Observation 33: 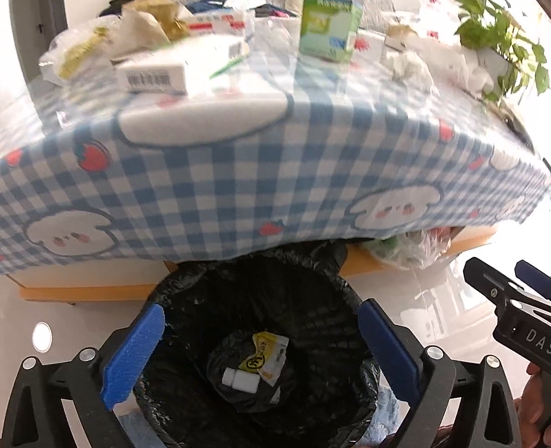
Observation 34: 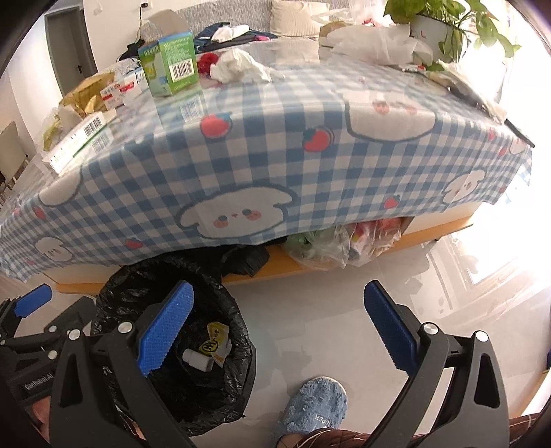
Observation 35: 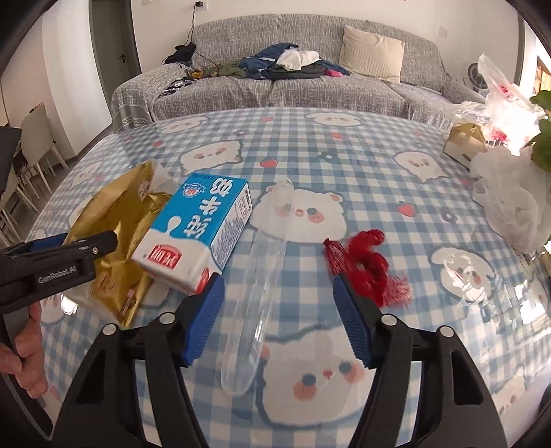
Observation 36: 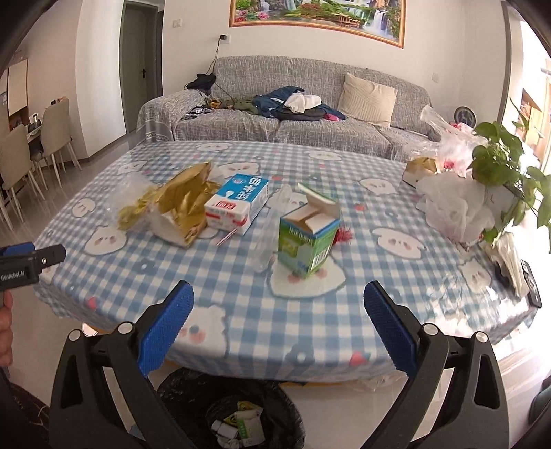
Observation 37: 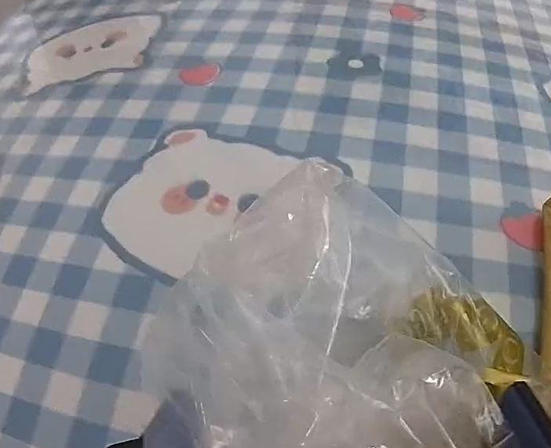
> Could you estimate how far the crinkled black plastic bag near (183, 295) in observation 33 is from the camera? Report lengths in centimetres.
~26.4 cm.
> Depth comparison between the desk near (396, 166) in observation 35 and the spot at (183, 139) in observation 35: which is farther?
The spot at (183, 139) in observation 35.
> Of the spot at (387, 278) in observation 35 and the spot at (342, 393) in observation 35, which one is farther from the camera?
The spot at (387, 278) in observation 35.
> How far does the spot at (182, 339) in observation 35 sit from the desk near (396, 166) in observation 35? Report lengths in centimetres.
~33.2 cm.
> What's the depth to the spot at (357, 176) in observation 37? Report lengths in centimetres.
~20.7 cm.
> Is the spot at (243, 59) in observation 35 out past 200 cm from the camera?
No.
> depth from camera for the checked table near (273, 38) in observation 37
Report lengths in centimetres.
~28.1 cm.
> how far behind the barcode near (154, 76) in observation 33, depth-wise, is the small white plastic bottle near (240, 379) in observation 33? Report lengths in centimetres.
~26.6 cm.
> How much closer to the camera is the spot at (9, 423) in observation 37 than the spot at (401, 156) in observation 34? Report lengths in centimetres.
3.4 cm.
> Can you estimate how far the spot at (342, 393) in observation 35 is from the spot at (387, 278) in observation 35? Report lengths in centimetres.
~9.4 cm.
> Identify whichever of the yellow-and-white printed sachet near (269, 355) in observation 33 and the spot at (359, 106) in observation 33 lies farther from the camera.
The yellow-and-white printed sachet near (269, 355) in observation 33.
